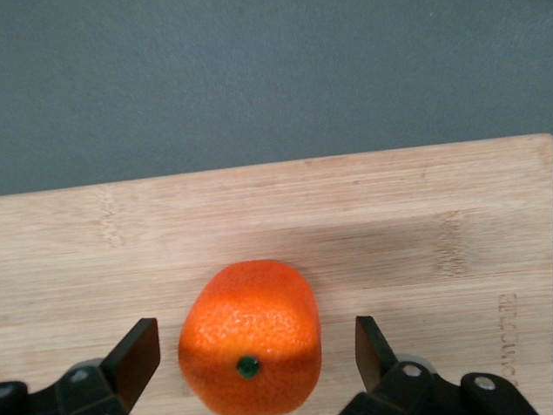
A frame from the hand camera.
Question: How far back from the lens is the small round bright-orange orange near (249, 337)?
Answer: 134mm.

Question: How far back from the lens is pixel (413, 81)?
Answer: 184mm.

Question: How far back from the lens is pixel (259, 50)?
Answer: 184mm.

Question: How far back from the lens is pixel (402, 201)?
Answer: 179mm.

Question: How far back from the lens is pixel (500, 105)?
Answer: 184mm.

